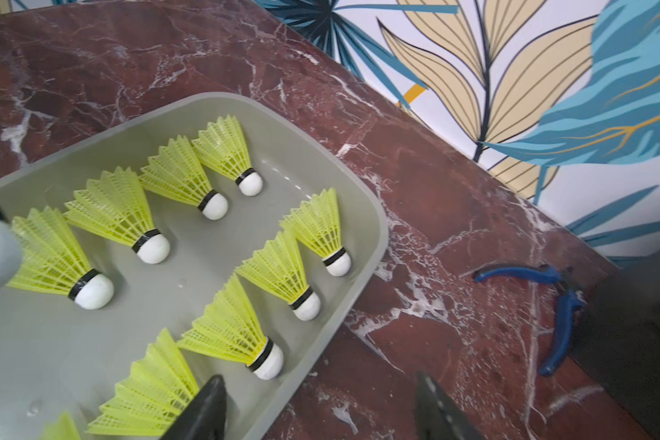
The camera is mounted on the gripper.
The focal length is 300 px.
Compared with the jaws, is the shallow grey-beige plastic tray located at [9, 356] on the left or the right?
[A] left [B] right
[A]
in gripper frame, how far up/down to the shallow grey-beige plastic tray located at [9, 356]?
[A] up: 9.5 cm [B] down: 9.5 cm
[B]
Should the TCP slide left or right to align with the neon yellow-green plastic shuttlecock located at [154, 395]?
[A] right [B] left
[B]
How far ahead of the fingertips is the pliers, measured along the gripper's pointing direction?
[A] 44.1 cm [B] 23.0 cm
[B]
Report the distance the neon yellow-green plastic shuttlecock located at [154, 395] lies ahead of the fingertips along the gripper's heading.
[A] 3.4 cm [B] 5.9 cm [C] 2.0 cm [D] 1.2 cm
[B]
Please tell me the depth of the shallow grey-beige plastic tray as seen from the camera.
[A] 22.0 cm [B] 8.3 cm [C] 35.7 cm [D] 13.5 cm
[A]
